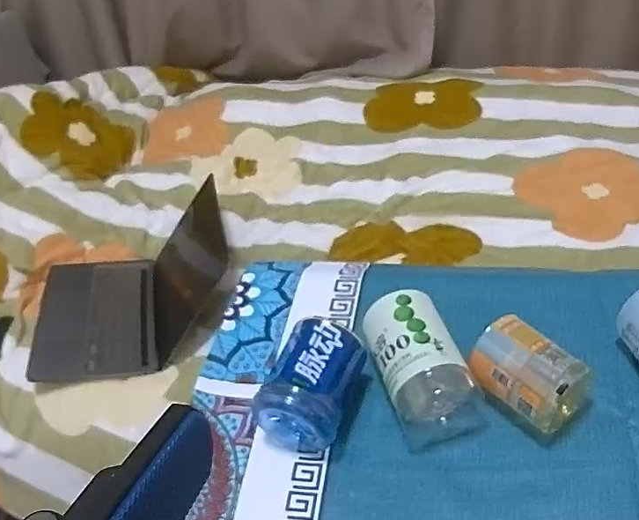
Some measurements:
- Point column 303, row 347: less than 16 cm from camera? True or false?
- false
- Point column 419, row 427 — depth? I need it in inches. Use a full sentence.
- Looking through the camera, point column 419, row 427 is about 15.6 in away.
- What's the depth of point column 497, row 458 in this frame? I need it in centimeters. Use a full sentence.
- The distance from the camera to point column 497, row 458 is 36.3 cm.
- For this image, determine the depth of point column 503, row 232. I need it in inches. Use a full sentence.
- Point column 503, row 232 has a depth from the camera of 33.0 in.
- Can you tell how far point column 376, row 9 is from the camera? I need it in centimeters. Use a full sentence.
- From the viewpoint of this photo, point column 376, row 9 is 131.9 cm away.
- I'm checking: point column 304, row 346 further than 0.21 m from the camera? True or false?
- true
